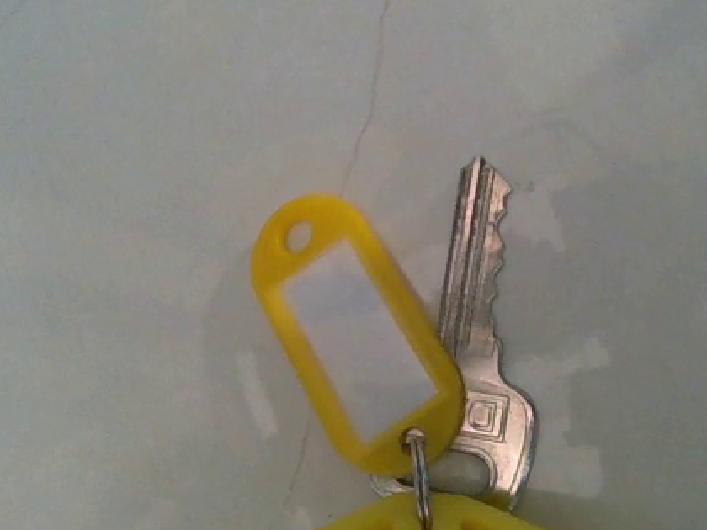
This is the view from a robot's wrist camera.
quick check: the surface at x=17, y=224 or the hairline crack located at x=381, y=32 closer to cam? the hairline crack located at x=381, y=32
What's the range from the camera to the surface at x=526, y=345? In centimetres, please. 9.3 centimetres
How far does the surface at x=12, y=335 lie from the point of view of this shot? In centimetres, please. 13.4 centimetres
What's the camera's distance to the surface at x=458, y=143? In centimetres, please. 10.3 centimetres
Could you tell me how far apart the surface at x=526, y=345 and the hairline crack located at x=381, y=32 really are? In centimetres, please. 5.8 centimetres
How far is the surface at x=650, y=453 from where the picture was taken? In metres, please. 0.083 metres
